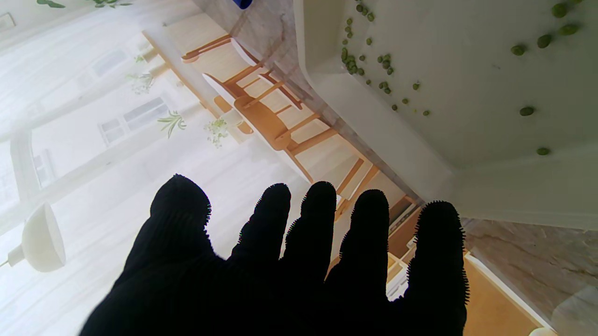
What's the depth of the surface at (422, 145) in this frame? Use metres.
That's 0.276 metres.
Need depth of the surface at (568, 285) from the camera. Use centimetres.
Looks like 25.7 centimetres.
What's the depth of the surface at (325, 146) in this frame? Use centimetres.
The depth is 52.5 centimetres.
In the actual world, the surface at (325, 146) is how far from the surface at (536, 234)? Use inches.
Around 13.6 inches.
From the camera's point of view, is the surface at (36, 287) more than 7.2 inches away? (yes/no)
yes
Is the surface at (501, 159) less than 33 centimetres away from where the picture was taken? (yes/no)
yes
